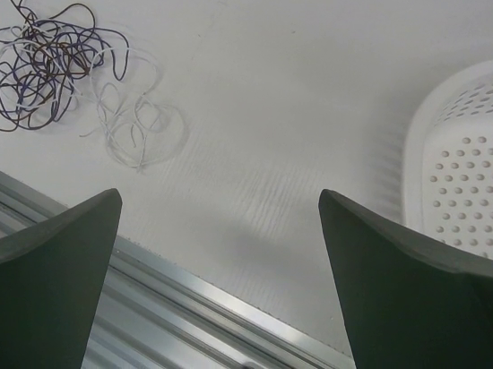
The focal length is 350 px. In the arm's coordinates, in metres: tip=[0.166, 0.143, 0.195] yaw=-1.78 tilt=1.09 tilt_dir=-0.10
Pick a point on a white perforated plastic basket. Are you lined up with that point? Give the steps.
White perforated plastic basket: pixel (454, 151)
Where the gripper would land if it went straight down: (259, 215)
Gap right in the image ≈ 0.169 m
Gap up in the image ≈ 0.051 m
Image right, in the arm's axes = (cos(yaw), sin(yaw)) = (cos(-1.78), sin(-1.78)) = (-0.208, -0.978)
Image up, in the arm's axes = (-sin(yaw), cos(yaw)) = (0.978, -0.208)
Move = gap right · image right + gap up · image up = 0.169 · (-0.208, -0.978) + 0.051 · (0.978, -0.208) = (0.015, -0.176) m
New position = tip + move = (0.166, 0.143) + (0.015, -0.176) = (0.181, -0.033) m
Length of the move = √(0.015² + (-0.176)²) = 0.177 m
Lined up (within 0.02 m)? 0.177 ≥ 0.02, so no
